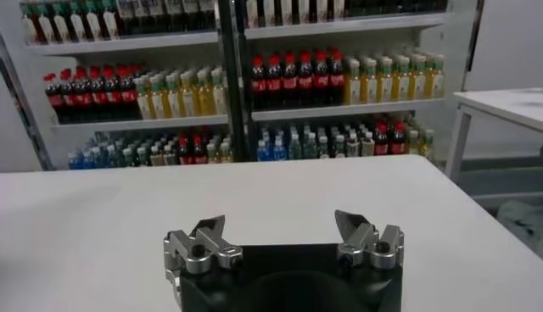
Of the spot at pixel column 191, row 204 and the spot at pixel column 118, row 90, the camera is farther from the spot at pixel column 118, row 90.
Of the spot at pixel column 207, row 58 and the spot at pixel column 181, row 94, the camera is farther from the spot at pixel column 207, row 58.
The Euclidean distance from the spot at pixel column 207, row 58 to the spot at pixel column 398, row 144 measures 1.07 m.
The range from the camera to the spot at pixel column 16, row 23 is 1.30 m.
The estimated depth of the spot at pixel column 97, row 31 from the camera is 1.23 m.
